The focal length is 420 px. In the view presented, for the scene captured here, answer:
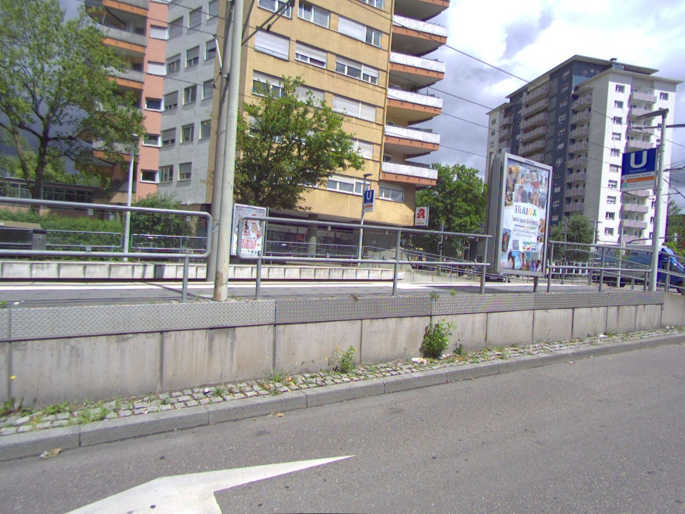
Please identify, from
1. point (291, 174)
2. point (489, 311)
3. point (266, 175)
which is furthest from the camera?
point (291, 174)

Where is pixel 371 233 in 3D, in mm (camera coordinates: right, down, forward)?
(2352, -1848, 34528)

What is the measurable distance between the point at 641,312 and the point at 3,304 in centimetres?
1135

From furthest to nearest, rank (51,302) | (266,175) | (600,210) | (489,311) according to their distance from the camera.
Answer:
(600,210)
(266,175)
(489,311)
(51,302)

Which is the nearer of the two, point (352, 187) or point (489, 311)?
point (489, 311)

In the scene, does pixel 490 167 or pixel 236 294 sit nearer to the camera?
pixel 236 294

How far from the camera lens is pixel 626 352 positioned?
7.43 m

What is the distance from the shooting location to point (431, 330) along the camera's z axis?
234 inches

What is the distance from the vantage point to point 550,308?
25.1 ft

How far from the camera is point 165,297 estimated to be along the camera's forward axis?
4329 millimetres

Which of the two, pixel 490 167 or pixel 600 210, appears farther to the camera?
pixel 600 210

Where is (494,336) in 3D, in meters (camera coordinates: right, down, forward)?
(2.41, 1.21, 6.84)

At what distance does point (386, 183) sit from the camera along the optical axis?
33.8 meters

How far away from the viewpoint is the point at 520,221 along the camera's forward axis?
23.9ft

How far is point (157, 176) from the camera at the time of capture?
32.9 metres

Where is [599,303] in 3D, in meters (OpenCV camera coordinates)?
(5.06, 0.89, 8.58)

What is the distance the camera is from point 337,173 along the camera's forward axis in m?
31.3

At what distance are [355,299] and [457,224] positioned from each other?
3641cm

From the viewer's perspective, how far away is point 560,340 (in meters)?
7.43

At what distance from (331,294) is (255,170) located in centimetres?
1985

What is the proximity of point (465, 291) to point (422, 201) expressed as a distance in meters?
35.4

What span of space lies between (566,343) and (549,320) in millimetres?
550

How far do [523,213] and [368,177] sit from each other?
25903mm
